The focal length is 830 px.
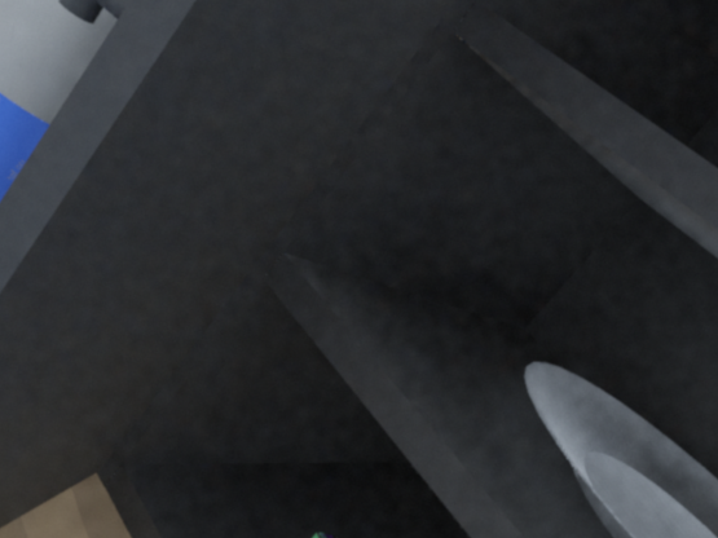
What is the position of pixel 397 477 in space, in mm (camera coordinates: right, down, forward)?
(29, 157, 623)

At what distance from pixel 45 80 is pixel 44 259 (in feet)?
0.46

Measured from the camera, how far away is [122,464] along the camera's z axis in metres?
0.42

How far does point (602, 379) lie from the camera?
58.4cm

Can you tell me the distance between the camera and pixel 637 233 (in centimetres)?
58.9

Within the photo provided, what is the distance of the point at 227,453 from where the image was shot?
0.48 m

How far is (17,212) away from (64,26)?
144 millimetres

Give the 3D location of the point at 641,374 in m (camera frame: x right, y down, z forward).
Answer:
(0.194, 0.072, 0.570)

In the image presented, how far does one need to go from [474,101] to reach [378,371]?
0.470 ft

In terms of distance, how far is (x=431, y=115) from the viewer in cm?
38.8

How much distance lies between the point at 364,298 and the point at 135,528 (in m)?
0.16

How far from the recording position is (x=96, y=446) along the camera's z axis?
0.39 m

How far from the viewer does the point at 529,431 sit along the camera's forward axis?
16.29 inches

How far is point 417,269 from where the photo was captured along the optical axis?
1.551 ft

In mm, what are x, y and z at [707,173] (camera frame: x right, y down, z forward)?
(121, -33, 288)

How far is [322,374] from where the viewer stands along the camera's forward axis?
487mm
